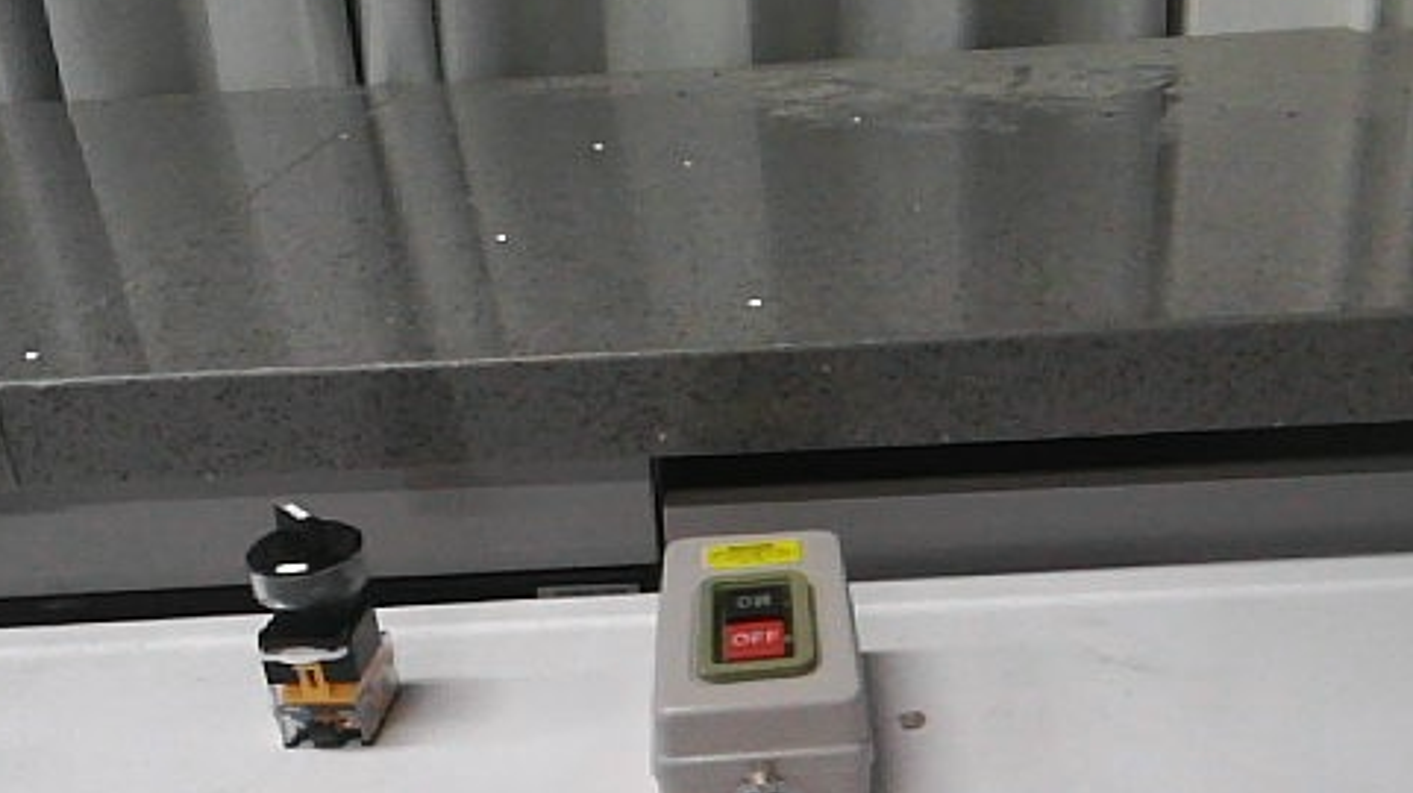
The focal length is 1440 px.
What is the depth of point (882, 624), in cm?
50.3
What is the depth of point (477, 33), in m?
1.03
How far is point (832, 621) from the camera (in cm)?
40.9
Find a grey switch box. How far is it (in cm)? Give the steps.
Pixel: (765, 718)
Opposite edges: (656, 685), (865, 685)
Size in pixels = 865 − 656 = 209 px
Real size ≈ 5.6 cm
Distance = focal length × real size / size in pixels = 1440 × 5.6 / 209 = 38.6 cm
